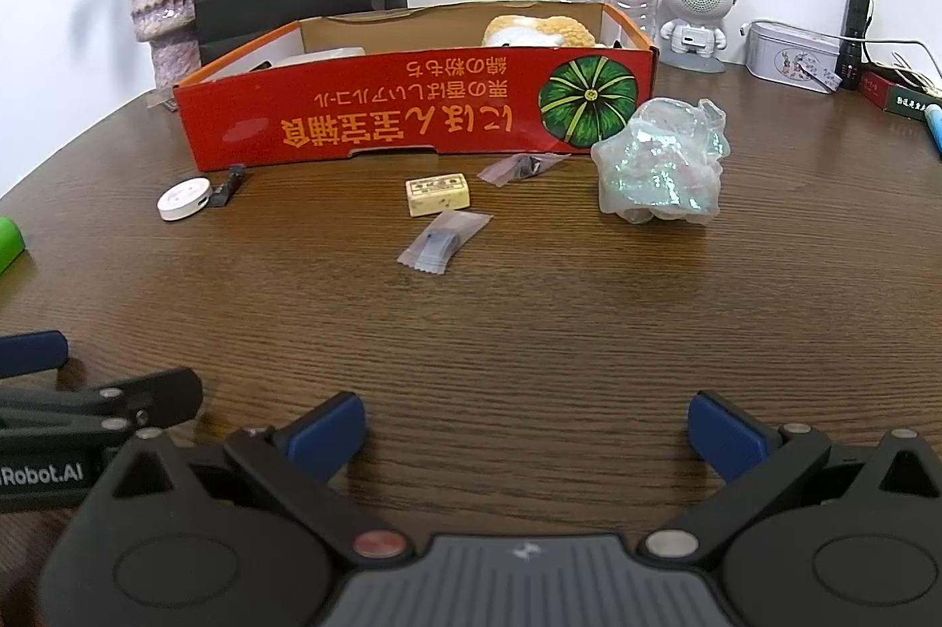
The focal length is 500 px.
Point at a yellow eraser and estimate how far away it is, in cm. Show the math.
Location: (439, 195)
Edge pixels: (406, 200), (469, 189)
Apparent size = √((469 - 406)² + (200 - 189)²) = 64 px
Actual size ≈ 3.3 cm
Distance = focal length × actual size / apparent size = 500 × 3.3 / 64 = 25.8 cm
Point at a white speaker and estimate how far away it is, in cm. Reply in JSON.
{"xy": [695, 13], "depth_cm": 48.1}
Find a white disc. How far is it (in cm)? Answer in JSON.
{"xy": [184, 198], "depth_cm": 27.8}
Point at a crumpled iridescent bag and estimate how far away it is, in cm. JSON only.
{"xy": [662, 164], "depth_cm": 21.3}
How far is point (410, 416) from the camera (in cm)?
16.1
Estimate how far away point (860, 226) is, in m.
0.256
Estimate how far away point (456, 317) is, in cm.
19.9
